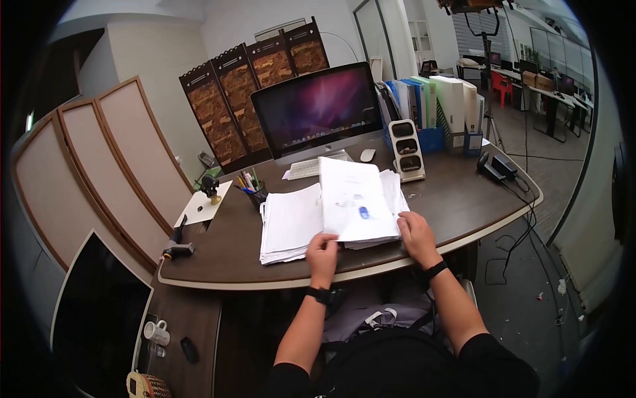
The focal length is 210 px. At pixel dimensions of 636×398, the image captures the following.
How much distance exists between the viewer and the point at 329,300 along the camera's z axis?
1.484ft

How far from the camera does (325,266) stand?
47.0 cm

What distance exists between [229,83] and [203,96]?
40.1 cm

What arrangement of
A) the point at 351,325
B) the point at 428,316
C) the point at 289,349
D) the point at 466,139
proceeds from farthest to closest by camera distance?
the point at 466,139 → the point at 351,325 → the point at 428,316 → the point at 289,349

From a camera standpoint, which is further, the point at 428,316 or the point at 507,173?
the point at 507,173

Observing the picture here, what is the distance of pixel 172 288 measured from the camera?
0.660 meters

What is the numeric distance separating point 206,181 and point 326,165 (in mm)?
651

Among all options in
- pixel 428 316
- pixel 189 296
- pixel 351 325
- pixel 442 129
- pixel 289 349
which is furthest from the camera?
pixel 442 129

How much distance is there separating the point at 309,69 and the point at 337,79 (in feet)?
5.240

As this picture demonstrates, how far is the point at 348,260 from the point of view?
539 millimetres

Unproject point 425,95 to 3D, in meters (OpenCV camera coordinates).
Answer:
(0.442, -0.400, 0.688)

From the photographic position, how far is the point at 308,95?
0.782m

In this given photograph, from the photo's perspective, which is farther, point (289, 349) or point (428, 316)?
point (428, 316)

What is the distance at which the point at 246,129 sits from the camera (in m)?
2.616

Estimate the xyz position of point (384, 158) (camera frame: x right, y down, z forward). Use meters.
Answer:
(0.319, -0.167, 0.935)

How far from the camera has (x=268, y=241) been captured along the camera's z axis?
64.4 cm

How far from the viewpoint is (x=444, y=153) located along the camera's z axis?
0.792 meters

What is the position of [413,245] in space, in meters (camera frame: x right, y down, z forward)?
(0.241, 0.132, 0.460)

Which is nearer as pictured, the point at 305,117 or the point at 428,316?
the point at 428,316

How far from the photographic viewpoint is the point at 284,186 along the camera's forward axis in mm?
878

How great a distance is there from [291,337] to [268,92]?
84.8 centimetres

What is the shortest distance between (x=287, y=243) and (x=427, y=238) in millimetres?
413

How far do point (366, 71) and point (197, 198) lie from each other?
111.7cm
